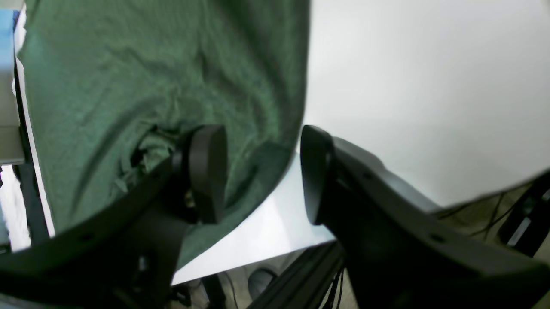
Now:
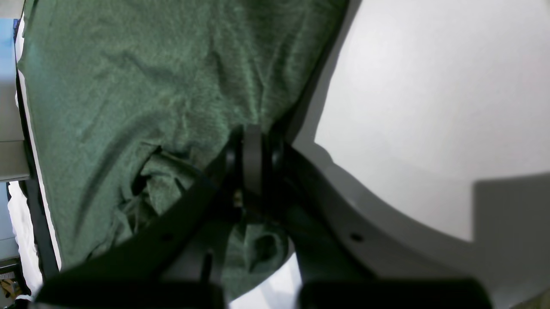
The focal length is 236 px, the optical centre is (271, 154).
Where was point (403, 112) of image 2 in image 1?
[331, 99]
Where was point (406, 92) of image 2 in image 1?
[333, 87]
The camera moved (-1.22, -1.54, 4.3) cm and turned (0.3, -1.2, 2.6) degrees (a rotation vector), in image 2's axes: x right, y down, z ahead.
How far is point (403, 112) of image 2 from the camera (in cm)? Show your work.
In image 1: (331, 99)
Lens distortion: small
With the camera's turn undone = (331, 99) rotated by (-0.3, 1.2, -2.6) degrees = (334, 97)
Disparity in x = 334 − 403 = -69 px
Pixels from centre = 334 − 271 = 63 px
Depth = (focal length × move right − pixels from centre × move ahead) / disparity = (236 × (-1.22) − 63 × 4.3) / (-69) = (-287.92 − 270.9) / (-69) = -558.82 / (-69) = 8.1 cm
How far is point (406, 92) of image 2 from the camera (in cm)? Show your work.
In image 1: (333, 87)
Lens distortion: small
With the camera's turn undone = (333, 87) rotated by (-0.3, 1.2, -2.6) degrees = (335, 85)
Disparity in x = 335 − 406 = -71 px
Pixels from centre = 335 − 271 = 64 px
Depth = (focal length × move right − pixels from centre × move ahead) / disparity = (236 × (-1.22) − 64 × 4.3) / (-71) = (-287.92 − 275.2) / (-71) = -563.12 / (-71) = 7.9 cm
